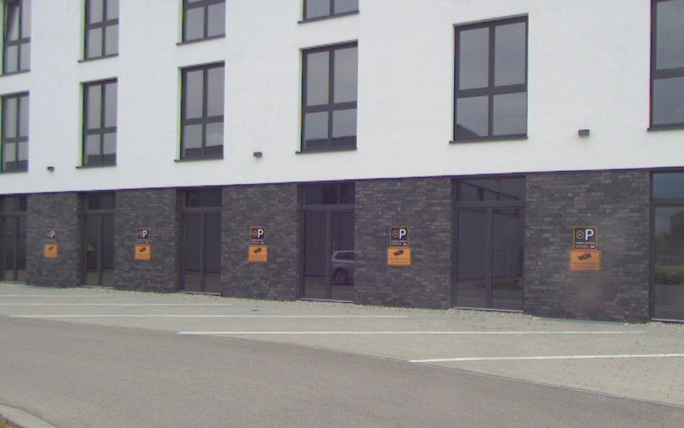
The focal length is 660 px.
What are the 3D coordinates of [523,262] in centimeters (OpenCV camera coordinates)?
(383, 100, 1377)

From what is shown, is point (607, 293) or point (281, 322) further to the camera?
point (607, 293)

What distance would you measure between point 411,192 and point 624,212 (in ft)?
15.1

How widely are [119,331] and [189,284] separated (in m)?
8.30

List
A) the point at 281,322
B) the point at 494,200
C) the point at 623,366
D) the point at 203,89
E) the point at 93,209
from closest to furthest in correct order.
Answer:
the point at 623,366 → the point at 281,322 → the point at 494,200 → the point at 203,89 → the point at 93,209

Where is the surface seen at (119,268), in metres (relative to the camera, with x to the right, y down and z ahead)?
(-6.53, 1.57, 19.70)

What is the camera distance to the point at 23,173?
2205 cm

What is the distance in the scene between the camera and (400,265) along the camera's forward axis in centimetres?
1518

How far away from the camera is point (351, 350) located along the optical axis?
8.62m

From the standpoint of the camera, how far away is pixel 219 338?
9664 millimetres

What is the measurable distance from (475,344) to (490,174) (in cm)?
633

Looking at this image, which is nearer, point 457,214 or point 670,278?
point 670,278

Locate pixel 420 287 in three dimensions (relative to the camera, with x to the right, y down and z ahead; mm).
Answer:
(1804, 1600, 14895)

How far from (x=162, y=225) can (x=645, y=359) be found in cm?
1398

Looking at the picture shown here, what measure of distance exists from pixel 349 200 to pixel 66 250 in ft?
32.7

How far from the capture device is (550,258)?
44.4 feet

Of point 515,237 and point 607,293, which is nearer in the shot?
point 607,293

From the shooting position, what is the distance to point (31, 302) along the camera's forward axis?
47.4 ft

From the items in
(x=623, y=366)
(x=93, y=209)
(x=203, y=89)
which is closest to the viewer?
(x=623, y=366)

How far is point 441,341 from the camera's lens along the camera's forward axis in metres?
9.52

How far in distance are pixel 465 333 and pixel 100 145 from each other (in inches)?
570

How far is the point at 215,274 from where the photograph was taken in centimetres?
1850

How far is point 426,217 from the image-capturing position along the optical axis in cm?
1492
